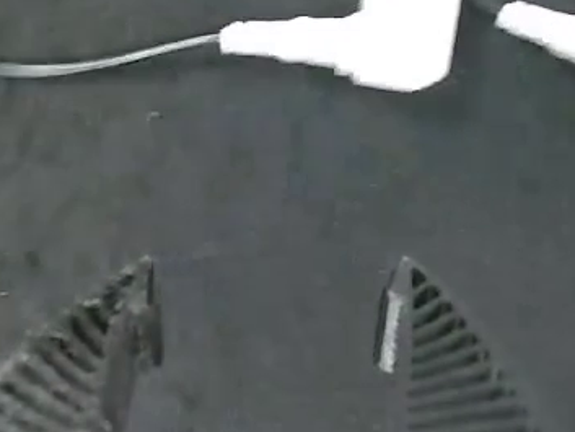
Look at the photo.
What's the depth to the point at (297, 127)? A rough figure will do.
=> ~23 cm
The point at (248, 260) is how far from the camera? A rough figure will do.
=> ~24 cm
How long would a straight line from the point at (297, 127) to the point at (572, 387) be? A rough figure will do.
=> ~12 cm
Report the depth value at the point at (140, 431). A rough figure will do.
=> ~24 cm
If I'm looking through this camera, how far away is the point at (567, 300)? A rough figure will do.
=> ~24 cm
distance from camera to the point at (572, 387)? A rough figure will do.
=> ~25 cm
